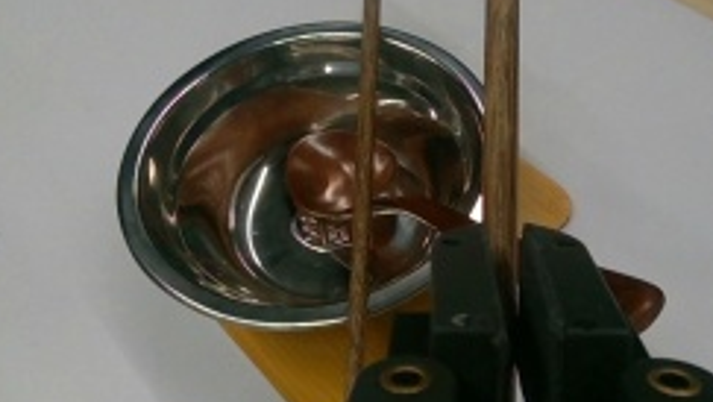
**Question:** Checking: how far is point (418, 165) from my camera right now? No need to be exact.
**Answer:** About 261 millimeters.

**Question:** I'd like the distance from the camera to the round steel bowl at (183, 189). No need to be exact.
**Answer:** About 255 millimeters.

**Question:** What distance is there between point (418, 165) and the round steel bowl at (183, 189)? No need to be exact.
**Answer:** About 91 millimeters.

